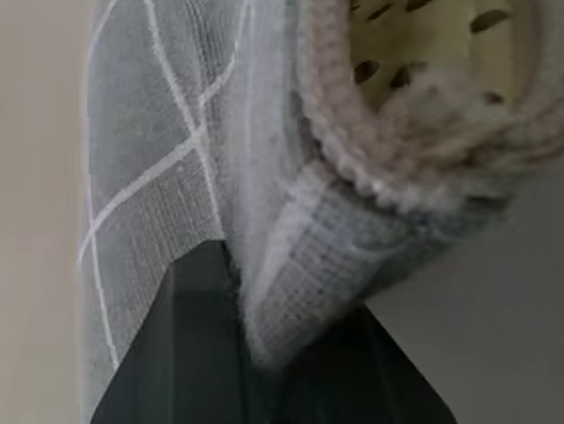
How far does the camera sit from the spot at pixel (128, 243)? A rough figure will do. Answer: 13cm
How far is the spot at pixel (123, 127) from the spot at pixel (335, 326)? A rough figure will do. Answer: 8cm
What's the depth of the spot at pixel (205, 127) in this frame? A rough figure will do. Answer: 11cm
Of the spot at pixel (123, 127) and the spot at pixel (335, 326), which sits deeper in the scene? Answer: the spot at pixel (123, 127)
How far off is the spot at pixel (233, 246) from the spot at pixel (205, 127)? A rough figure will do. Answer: 4cm
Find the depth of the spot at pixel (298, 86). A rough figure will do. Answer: 6cm
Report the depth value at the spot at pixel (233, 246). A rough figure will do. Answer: 8cm
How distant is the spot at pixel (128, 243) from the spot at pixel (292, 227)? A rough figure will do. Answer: 7cm
